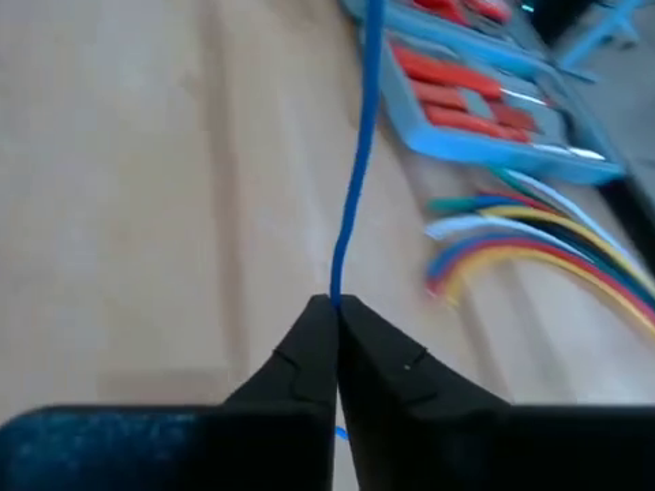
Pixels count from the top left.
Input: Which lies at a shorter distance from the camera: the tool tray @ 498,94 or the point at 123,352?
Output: point at 123,352
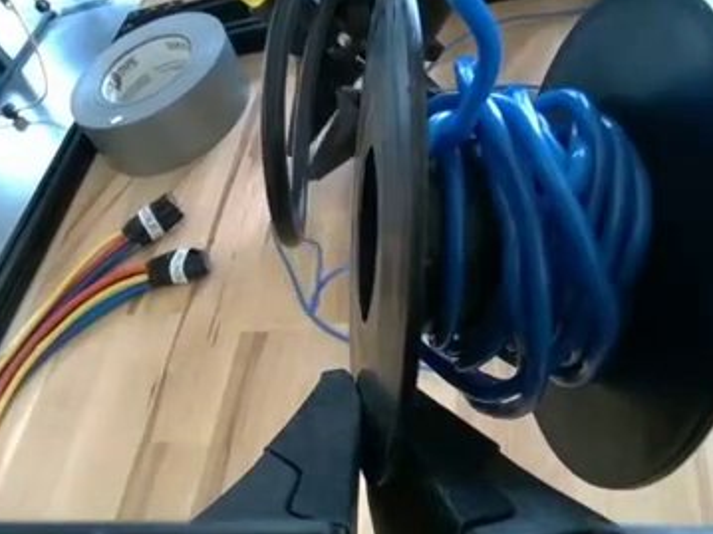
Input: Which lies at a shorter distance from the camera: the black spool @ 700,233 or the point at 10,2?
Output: black spool @ 700,233
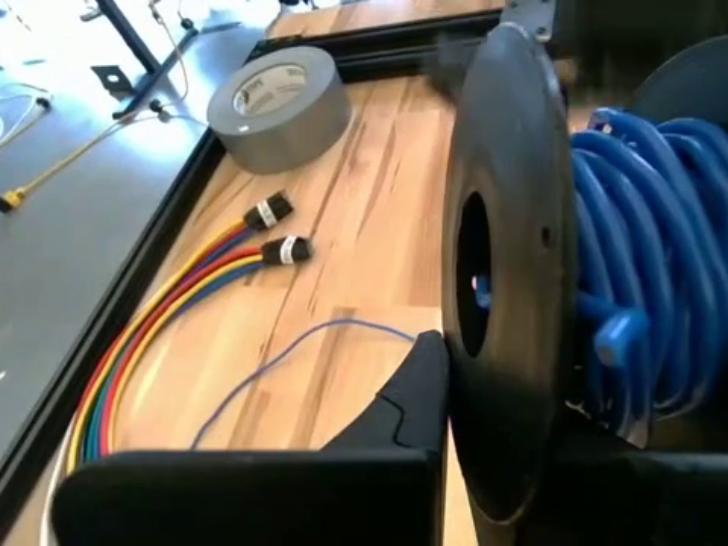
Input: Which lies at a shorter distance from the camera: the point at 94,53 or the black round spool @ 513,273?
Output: black round spool @ 513,273
